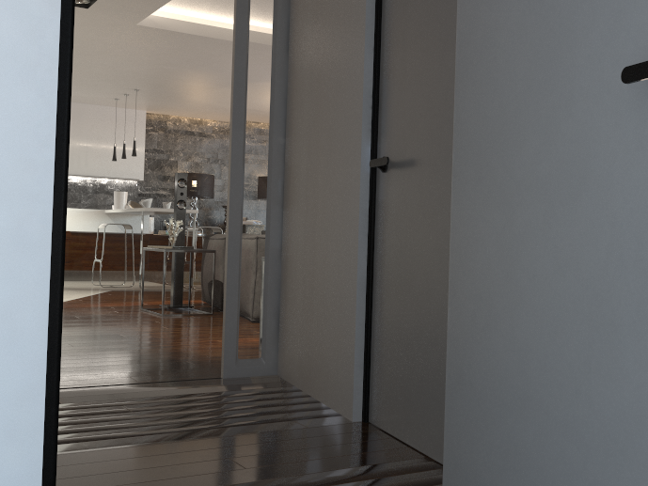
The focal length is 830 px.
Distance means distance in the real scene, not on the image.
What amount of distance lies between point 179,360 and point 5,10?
3292 millimetres

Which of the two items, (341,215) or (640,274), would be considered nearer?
(640,274)

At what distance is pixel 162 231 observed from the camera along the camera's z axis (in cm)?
1229

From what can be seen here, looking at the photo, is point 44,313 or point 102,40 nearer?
point 44,313

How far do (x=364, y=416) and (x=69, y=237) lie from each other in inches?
365

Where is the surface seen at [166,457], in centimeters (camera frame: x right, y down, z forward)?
(-48, 65, 259)

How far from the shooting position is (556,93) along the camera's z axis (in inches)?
62.5

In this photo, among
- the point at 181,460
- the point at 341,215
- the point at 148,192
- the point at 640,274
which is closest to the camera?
the point at 640,274

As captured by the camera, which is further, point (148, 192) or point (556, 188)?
point (148, 192)

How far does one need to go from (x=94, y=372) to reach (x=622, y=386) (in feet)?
10.5

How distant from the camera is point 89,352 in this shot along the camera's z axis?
4806 millimetres

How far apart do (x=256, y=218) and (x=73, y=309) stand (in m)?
3.87

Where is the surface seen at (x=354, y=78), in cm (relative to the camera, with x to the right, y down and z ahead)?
(12, -64, 322)

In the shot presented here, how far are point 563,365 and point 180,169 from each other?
39.1 ft

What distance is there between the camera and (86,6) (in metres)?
6.89

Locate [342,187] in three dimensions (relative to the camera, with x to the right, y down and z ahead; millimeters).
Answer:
(77, -222, 3306)

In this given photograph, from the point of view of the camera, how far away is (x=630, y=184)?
1.37 metres

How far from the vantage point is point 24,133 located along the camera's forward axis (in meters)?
1.49

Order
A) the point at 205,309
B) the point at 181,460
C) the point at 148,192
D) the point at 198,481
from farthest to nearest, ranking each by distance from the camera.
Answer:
the point at 148,192, the point at 205,309, the point at 181,460, the point at 198,481

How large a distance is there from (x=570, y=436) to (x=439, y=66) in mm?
1445

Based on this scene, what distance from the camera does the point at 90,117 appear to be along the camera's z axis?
12065mm

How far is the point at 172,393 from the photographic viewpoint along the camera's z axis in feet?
11.9

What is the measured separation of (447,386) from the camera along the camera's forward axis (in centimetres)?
199
